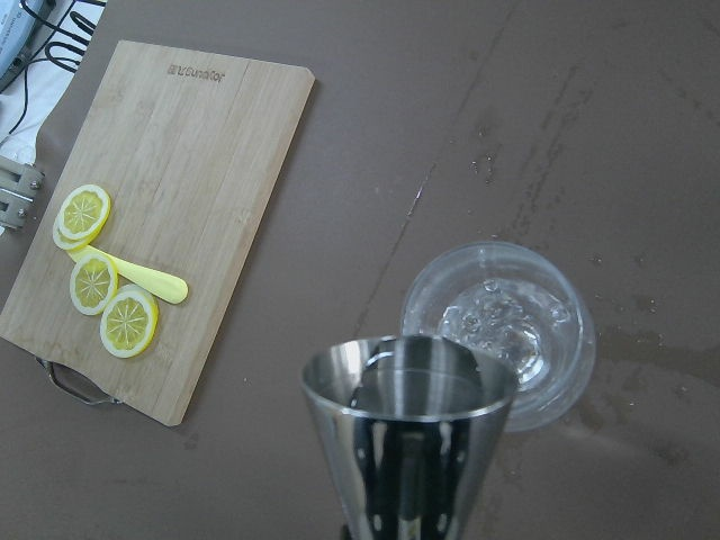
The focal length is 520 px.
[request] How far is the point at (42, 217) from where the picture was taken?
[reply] 0.545 meters.
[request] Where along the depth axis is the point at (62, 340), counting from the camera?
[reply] 0.485 meters.
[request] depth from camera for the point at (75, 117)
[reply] 0.562 meters.
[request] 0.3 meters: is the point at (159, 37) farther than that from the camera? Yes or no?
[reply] Yes.
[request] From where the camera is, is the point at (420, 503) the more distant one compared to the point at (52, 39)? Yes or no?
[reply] No.
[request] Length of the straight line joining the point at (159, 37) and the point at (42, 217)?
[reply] 0.225 meters.
